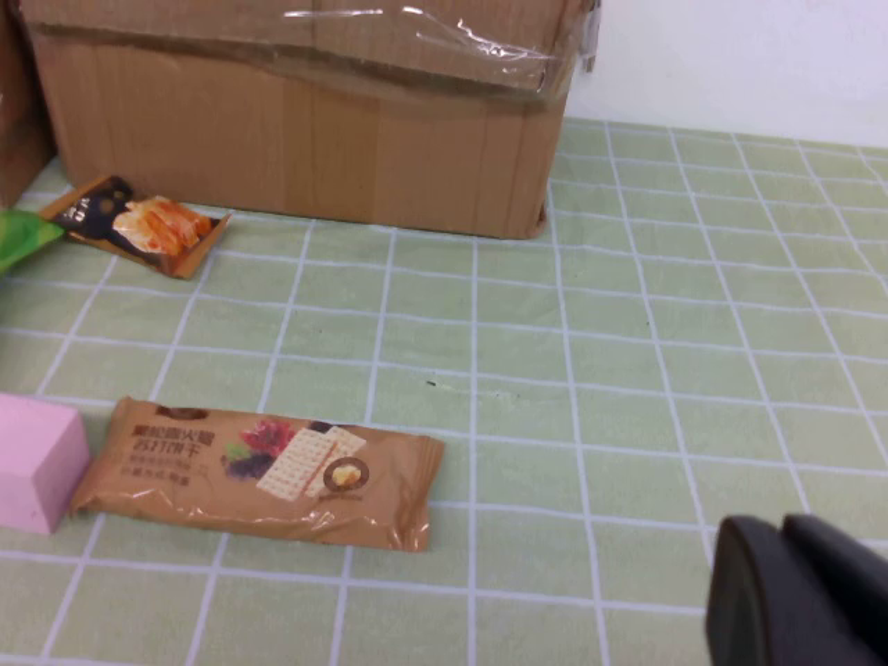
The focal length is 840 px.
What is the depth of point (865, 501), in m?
0.371
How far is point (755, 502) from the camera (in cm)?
36.4
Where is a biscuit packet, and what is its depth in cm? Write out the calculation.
Location: (242, 472)
Edges: (99, 455), (427, 496)
Size in pixels = sqrt((427 - 99)^2 + (496 - 455)^2) = 331 px
Physical size: about 12.8 cm
Depth = focal length * physical size / size in pixels = 840 * 12.8 / 331 = 32.5 cm
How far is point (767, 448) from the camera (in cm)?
39.0
